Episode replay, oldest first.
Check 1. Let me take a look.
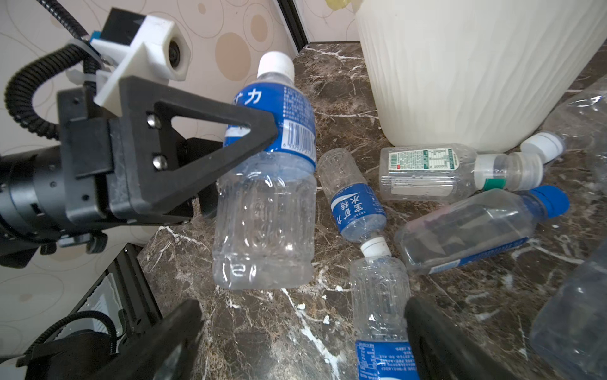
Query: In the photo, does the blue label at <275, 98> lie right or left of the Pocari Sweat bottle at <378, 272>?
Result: left
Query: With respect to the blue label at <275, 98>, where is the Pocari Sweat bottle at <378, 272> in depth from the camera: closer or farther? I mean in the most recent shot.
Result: farther
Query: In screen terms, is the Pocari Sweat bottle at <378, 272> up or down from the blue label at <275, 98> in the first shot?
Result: down
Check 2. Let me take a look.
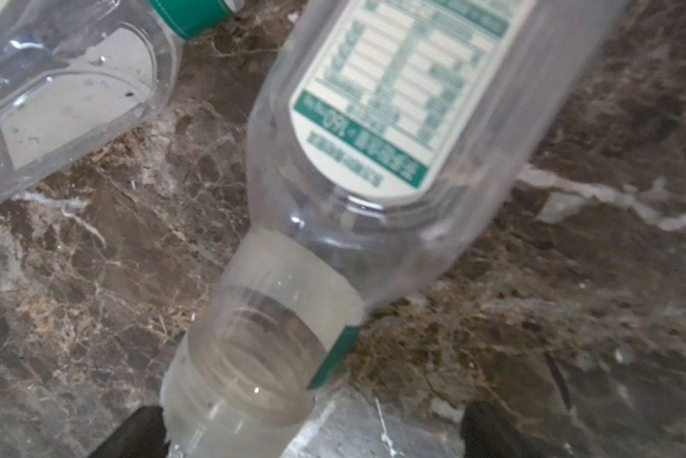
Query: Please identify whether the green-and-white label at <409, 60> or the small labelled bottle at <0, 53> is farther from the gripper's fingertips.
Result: small labelled bottle
